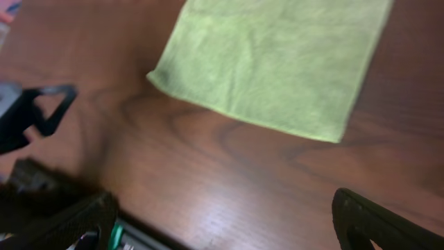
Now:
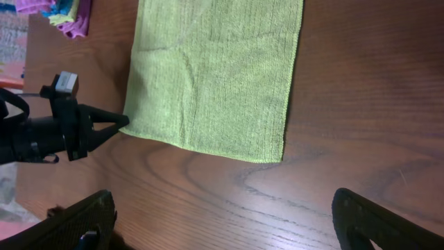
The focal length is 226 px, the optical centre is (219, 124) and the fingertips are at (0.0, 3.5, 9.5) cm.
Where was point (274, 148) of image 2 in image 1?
[336, 128]
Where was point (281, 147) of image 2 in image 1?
[343, 129]
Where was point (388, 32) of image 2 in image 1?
out of view
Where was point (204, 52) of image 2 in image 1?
[272, 27]
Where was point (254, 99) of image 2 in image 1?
[321, 81]
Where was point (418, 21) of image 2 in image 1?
out of view
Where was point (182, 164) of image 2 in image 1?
[219, 132]
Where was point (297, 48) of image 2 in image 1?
[376, 43]
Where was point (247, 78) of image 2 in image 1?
[316, 61]
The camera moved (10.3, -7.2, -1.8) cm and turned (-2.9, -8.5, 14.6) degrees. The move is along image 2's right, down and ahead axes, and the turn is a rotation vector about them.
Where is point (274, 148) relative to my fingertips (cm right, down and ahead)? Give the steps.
Match in image 1: (336, 128)
Lens distortion: small
Without the rotation = (336, 128) rotated by (2.9, 8.5, -14.6) degrees = (378, 79)
Parallax in x = 378 - 274 = 104 px
Pixels from centre = 378 - 219 = 159 px
Depth = (focal length × move right - pixels from centre × move ahead) / parallax = (226 × 10.3 - 159 × (-1.8)) / 104 = (2327.8 - (-286.2)) / 104 = 2614 / 104 = 25.1 cm
Right of the camera = (x - centre x) × depth / focal length = (274 - 219) × 25.1 / 226 = 6.1 cm
Down from the camera = (y - centre y) × depth / focal length = (148 - 124) × 25.1 / 226 = 2.7 cm
From the fingertips = (right, down, depth) - fingertips = (6.1, 2.7, 25.1) - (0.0, 3.5, 9.5) = (6.1, -0.8, 15.6) cm
Would the fingertips close on that exact spot? no
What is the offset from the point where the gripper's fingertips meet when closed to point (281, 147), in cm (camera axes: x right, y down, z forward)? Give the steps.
Match in image 1: (343, 129)
Lens distortion: small
Without the rotation = (343, 129) rotated by (2.9, 8.5, -14.6) degrees = (386, 78)
Parallax in x = 386 - 281 = 105 px
Pixels from centre = 386 - 219 = 167 px
Depth = (focal length × move right - pixels from centre × move ahead) / parallax = (226 × 10.3 - 167 × (-1.8)) / 105 = (2327.8 - (-300.6)) / 105 = 2628.4 / 105 = 25.0 cm
Right of the camera = (x - centre x) × depth / focal length = (281 - 219) × 25.0 / 226 = 6.9 cm
Down from the camera = (y - centre y) × depth / focal length = (147 - 124) × 25.0 / 226 = 2.5 cm
From the fingertips = (right, down, depth) - fingertips = (6.9, 2.5, 25.0) - (0.0, 3.5, 9.5) = (6.9, -1.0, 15.5) cm
Would the fingertips close on that exact spot? no
